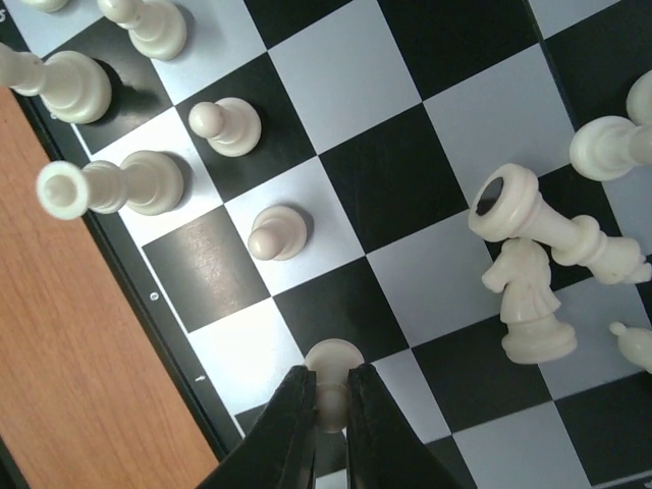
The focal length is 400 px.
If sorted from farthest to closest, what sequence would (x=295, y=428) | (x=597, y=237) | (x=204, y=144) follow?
(x=204, y=144) → (x=597, y=237) → (x=295, y=428)

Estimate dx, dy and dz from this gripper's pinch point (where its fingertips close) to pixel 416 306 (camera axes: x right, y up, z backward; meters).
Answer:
(0.025, 0.016, -0.021)

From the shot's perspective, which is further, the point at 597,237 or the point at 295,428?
the point at 597,237

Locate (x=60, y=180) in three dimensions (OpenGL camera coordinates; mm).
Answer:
(-56, 13, -83)

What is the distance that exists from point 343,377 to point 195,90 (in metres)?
0.088

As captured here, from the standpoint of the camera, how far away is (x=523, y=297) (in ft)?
0.336

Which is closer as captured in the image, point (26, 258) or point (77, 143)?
point (77, 143)

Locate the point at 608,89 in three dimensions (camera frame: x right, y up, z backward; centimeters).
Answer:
(7.1, 3.9, -10.0)

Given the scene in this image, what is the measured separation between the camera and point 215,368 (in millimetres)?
130

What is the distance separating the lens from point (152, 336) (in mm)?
131

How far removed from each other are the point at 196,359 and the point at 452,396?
0.082m

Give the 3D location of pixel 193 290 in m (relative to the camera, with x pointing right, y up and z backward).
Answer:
(-0.042, -0.015, -0.126)

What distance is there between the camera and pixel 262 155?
0.375ft

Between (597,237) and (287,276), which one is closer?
(597,237)

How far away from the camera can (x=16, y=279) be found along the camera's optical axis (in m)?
0.153

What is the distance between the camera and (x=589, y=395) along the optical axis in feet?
0.378

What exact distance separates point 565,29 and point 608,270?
61mm

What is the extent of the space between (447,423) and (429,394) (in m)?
0.011

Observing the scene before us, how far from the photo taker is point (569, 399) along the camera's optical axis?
0.116 metres

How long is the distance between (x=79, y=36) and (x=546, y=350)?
0.155m

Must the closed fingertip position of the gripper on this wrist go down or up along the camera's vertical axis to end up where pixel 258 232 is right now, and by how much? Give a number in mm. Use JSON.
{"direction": "up", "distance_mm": 36}

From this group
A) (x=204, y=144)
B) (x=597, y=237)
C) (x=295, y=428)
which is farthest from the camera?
(x=204, y=144)

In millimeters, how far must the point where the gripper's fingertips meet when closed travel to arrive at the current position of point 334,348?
9

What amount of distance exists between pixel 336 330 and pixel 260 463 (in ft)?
0.229

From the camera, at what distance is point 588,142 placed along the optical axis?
9.7 centimetres

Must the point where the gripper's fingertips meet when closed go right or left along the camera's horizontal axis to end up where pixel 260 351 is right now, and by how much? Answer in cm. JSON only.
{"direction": "left", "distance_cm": 2.2}

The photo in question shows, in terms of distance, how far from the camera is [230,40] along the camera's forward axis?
110mm
